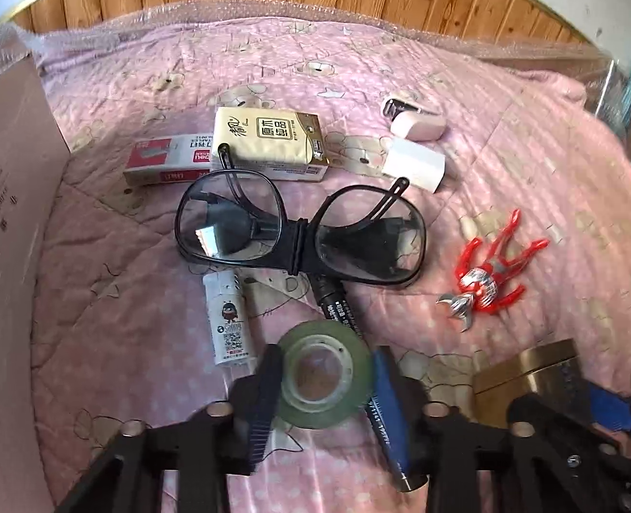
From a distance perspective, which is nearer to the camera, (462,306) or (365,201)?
(462,306)

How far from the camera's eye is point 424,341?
142 mm

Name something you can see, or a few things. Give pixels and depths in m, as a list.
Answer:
- tissue pack [269,141]: 0.174 m
- white tube [227,321]: 0.132 m
- white charger [415,161]: 0.195 m
- pink case [417,124]: 0.225 m
- tin [526,374]: 0.091 m
- green tape roll [322,374]: 0.108 m

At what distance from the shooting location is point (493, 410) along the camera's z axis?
4.20 inches

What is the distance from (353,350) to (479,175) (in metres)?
0.20

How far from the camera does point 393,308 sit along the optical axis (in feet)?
0.50

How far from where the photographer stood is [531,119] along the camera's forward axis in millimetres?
344

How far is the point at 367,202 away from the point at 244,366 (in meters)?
0.12

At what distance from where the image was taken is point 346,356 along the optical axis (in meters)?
0.11

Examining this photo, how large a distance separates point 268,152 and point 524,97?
0.55 m

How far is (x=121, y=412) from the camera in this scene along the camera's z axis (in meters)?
0.11

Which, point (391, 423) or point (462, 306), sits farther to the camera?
point (462, 306)

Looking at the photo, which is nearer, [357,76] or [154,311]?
[154,311]

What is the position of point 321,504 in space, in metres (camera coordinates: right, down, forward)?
(0.001, 0.107, 0.096)

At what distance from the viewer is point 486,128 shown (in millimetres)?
283

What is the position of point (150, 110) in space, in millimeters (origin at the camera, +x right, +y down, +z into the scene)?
(-165, -149, 239)

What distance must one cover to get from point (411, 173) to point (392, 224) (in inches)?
2.40

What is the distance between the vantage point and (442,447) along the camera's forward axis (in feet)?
0.18
